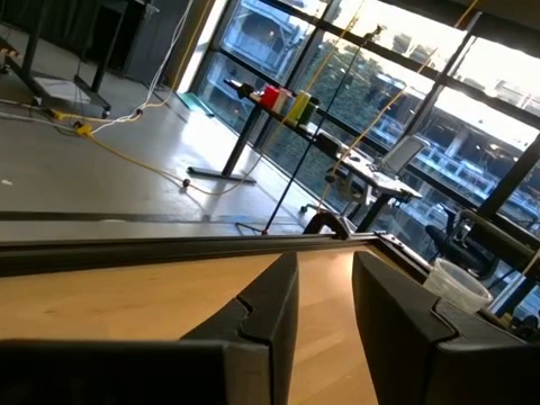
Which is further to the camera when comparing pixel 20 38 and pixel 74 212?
pixel 20 38

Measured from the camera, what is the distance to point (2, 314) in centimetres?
26.0

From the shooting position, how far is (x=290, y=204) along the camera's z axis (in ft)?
11.463

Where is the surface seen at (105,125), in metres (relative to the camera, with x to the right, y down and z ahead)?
(-1.390, -0.652, 3.151)

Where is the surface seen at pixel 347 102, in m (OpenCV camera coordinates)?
(0.779, -1.002, 3.632)

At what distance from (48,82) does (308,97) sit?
2.236 metres

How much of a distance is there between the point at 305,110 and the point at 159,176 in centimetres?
121.7

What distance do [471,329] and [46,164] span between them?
2571 millimetres

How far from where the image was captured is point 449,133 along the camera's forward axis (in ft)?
10.211

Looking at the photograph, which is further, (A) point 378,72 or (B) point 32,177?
(A) point 378,72

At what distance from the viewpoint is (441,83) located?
3152 mm

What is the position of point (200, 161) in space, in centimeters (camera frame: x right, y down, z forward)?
(-64.7, -38.6, 347.6)

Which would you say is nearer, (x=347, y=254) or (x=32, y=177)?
(x=347, y=254)

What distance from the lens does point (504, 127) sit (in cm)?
288.5

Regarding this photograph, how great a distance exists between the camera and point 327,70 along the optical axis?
3.754 metres

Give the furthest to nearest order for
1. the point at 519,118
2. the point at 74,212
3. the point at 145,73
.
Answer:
the point at 145,73
the point at 519,118
the point at 74,212

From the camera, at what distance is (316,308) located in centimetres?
46.2

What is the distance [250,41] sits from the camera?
4.306m

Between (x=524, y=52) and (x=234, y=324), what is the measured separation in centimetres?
360.4

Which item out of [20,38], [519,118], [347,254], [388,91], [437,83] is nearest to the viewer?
[347,254]

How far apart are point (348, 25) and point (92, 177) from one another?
2.804 meters

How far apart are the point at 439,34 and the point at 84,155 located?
3.080 meters

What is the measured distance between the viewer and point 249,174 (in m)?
3.634
